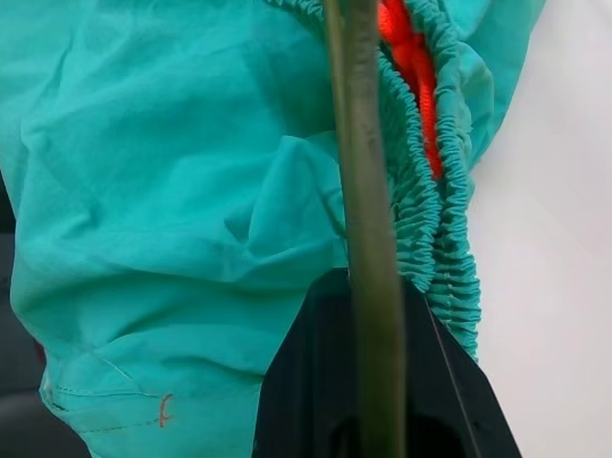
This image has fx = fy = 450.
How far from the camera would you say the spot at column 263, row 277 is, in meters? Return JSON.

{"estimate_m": 0.11}

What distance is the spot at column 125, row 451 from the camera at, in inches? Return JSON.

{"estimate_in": 5}

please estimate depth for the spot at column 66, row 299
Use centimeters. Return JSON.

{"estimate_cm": 12}

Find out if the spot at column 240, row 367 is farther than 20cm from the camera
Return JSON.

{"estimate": false}

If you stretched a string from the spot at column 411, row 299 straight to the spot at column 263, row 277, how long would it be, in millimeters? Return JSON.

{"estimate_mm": 46}

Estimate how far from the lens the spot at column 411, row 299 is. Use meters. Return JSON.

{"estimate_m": 0.07}

